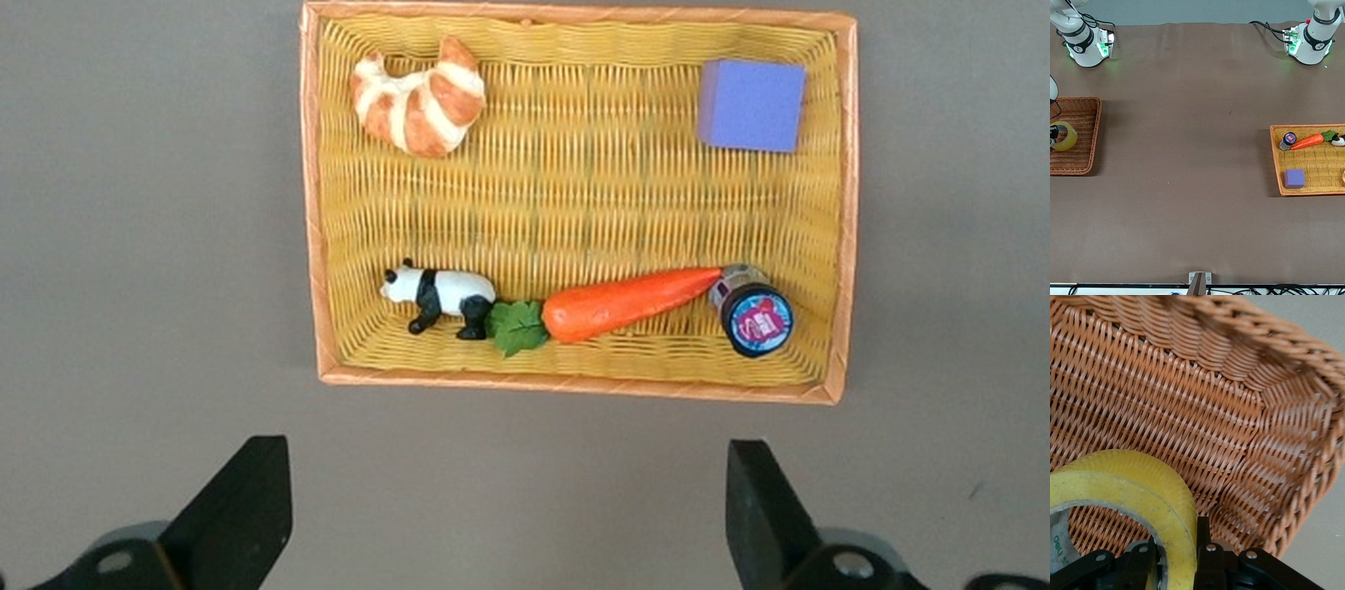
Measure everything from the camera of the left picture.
The width across the tray at (577, 14) works out to 28 cm.
From one end to the other, the tray at (577, 14) is roughly 40 cm.
